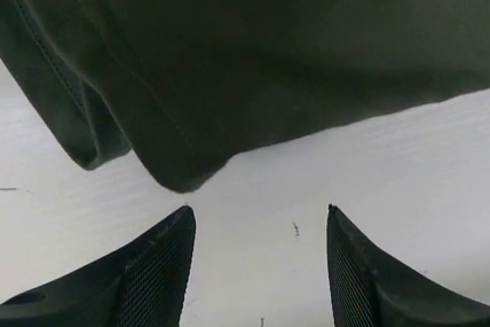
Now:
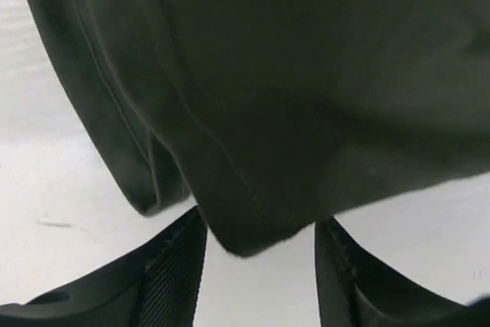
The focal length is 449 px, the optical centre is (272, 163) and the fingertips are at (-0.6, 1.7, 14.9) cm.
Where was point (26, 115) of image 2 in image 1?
out of view
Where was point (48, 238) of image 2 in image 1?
out of view
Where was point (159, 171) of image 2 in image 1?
[97, 125]
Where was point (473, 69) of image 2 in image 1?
[384, 11]
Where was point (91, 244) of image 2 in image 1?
[38, 207]
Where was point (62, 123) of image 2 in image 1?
out of view
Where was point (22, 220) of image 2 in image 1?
out of view
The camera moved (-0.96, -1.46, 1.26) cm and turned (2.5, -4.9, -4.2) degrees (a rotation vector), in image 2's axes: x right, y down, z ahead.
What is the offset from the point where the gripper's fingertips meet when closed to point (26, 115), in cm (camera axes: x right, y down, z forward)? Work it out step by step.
Match in image 1: out of view, so can't triangulate
Depth by eye ≈ 15.9 cm
Right of the camera = (x - centre x) * depth / focal length = (26 - 272) * 15.9 / 449 = -8.7 cm
Down from the camera = (y - centre y) * depth / focal length = (115 - 163) * 15.9 / 449 = -1.7 cm
From the fingertips = (right, down, depth) - fingertips = (-8.7, -1.7, 15.9) - (-0.6, 1.7, 14.9) = (-8.1, -3.4, 1.0) cm
Is that point where the fingertips would close? no
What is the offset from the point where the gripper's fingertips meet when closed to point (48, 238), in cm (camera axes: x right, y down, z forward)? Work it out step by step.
Match in image 1: out of view, so can't triangulate
Depth by eye ≈ 19.2 cm
Right of the camera = (x - centre x) * depth / focal length = (48 - 272) * 19.2 / 449 = -9.6 cm
Down from the camera = (y - centre y) * depth / focal length = (238 - 163) * 19.2 / 449 = 3.2 cm
From the fingertips = (right, down, depth) - fingertips = (-9.6, 3.2, 19.2) - (-0.6, 1.7, 14.9) = (-9.0, 1.5, 4.3) cm
Is that point where the fingertips would close? no
